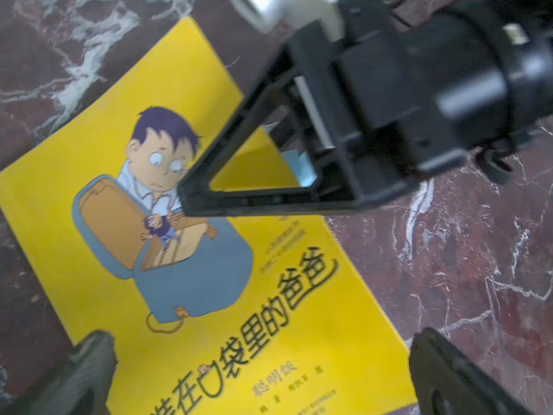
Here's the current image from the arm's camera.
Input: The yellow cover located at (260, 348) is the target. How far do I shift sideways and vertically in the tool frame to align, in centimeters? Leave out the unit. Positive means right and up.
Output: (-0.1, -5.0)
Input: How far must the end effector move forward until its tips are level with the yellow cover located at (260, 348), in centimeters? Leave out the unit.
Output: 3.2
